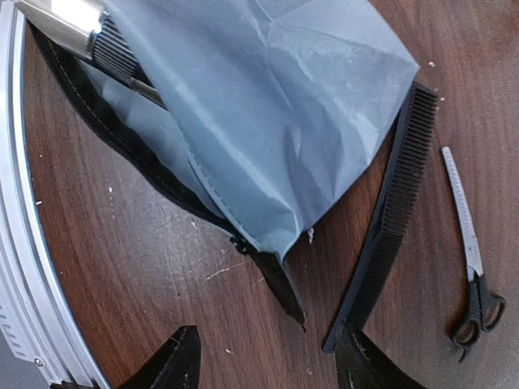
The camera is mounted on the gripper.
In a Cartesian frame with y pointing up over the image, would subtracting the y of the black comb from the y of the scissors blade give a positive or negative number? Negative
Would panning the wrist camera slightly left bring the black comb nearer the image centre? No
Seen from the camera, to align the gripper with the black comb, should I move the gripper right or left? Right
